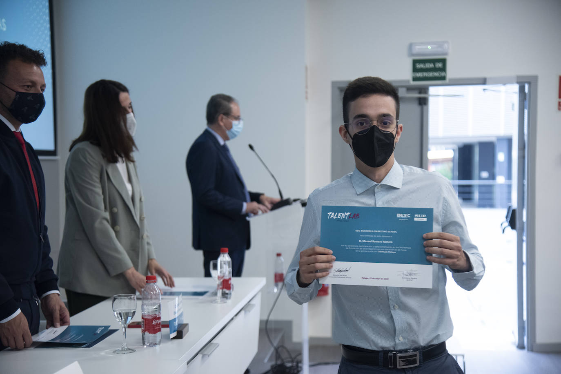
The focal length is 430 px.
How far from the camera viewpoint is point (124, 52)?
162 inches

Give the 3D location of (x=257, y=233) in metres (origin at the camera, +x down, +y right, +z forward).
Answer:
(0.43, -0.22, 4.05)

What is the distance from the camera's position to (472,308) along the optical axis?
4.97 metres

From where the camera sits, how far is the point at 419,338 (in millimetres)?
1182

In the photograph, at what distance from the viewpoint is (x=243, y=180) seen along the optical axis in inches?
120

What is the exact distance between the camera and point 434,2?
3.88 metres

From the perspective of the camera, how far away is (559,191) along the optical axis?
3.81 meters

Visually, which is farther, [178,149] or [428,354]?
[178,149]

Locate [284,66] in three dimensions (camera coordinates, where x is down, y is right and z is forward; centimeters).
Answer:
(-110, 4, 392)

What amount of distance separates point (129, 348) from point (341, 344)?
0.70 meters

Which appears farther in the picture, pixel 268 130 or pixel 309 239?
pixel 268 130

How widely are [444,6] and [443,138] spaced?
10.9 m

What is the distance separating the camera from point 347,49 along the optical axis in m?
3.99

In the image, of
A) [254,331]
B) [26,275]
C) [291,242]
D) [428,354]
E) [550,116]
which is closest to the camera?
[428,354]

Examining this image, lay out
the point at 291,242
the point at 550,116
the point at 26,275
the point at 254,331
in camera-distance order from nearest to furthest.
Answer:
the point at 26,275 < the point at 254,331 < the point at 291,242 < the point at 550,116

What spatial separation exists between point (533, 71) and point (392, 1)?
1.40 metres

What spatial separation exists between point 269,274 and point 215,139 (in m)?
1.01

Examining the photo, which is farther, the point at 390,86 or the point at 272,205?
the point at 272,205

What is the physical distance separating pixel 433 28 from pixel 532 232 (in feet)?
6.66

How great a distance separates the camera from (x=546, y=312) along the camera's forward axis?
3.82 metres

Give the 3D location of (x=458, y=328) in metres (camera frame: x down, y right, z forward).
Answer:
(1.44, 1.81, 4.39)

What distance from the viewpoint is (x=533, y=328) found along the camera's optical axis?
12.6ft

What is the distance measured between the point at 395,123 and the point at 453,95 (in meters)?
3.05
